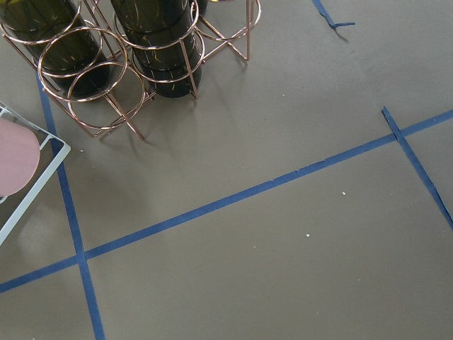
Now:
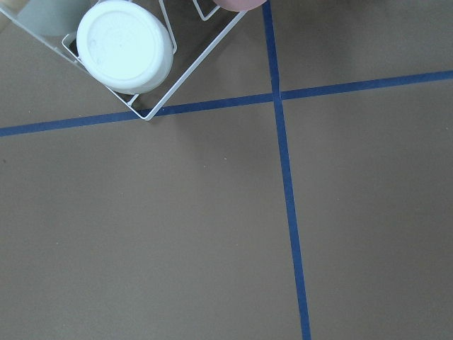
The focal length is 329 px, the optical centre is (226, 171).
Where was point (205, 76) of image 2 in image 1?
[8, 255]
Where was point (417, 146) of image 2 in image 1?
[230, 272]
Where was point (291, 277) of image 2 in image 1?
out of view
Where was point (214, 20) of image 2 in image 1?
[13, 200]
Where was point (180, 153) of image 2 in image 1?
out of view
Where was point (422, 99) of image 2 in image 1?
[222, 224]
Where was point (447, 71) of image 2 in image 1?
[239, 192]
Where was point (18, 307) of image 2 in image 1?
out of view
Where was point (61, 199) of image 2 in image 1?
out of view
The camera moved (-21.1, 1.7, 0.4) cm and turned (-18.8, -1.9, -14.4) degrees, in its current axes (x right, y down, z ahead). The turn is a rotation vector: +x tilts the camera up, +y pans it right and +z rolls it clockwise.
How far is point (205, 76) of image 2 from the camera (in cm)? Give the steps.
Same point in image 1: (8, 255)
Lens distortion: small
With the camera's turn undone = (8, 255) rotated by (18.8, 1.9, 14.4) degrees = (24, 92)
Disparity in x = 24 − 205 = -181 px
Pixels from centre = 24 − 226 = -202 px
Depth = (focal length × move right − pixels from centre × move ahead) ÷ disparity = (329 × (-21.1) − (-202) × 0.4) ÷ (-181) = (-6941.9 − (-80.8)) ÷ (-181) = -6861.1 ÷ (-181) = 37.9 cm
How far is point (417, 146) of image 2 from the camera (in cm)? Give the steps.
Same point in image 1: (230, 272)
Lens distortion: small
With the camera's turn undone = (230, 272) rotated by (18.8, 1.9, 14.4) degrees = (230, 161)
Disparity in x = 230 − 417 = -187 px
Pixels from centre = 230 − 226 = 4 px
Depth = (focal length × move right − pixels from centre × move ahead) ÷ disparity = (329 × (-21.1) − 4 × 0.4) ÷ (-187) = (-6941.9 − 1.6) ÷ (-187) = -6943.5 ÷ (-187) = 37.1 cm
